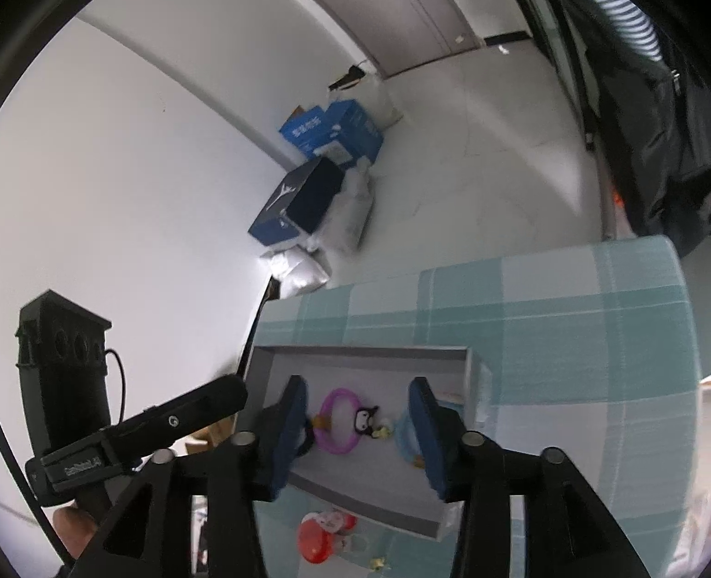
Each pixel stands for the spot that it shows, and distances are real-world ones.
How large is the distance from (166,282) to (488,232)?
3.299 feet

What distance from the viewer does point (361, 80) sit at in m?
1.078

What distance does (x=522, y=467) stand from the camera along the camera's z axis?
62 millimetres

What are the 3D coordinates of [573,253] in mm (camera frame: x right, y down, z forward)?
(157, -29, 160)

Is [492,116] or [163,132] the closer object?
[163,132]

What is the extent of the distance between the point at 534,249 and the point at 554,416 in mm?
602

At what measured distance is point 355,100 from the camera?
111.4 cm

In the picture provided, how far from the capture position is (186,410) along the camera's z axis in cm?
10.1

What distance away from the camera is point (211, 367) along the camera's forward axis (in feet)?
2.951

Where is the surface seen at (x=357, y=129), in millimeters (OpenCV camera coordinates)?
(5, -712, 1122)

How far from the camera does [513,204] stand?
27.32 inches

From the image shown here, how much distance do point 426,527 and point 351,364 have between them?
0.144 metres

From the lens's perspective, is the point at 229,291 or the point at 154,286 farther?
the point at 229,291

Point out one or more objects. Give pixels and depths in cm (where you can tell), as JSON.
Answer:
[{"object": "small black cartoon charm", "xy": [365, 419], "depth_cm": 18.7}, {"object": "tray", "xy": [365, 354]}]

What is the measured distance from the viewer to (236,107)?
0.985 metres

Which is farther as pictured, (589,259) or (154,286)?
(154,286)

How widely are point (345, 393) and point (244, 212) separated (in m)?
0.999

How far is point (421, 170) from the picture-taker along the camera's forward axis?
3.267ft
